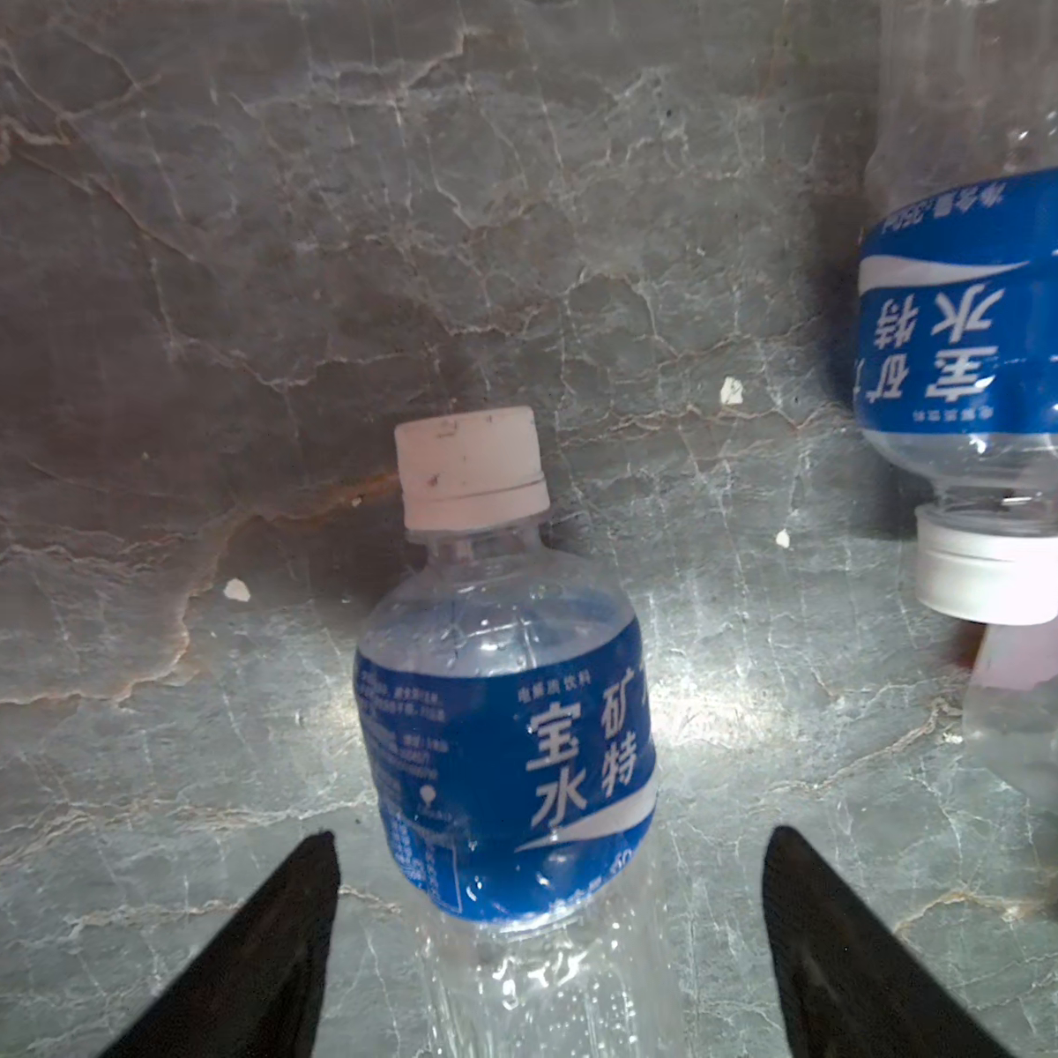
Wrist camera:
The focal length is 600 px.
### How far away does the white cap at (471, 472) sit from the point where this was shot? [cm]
12

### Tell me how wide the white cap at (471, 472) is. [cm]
3

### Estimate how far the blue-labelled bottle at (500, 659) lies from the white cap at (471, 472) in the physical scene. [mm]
34

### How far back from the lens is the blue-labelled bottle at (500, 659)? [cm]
11

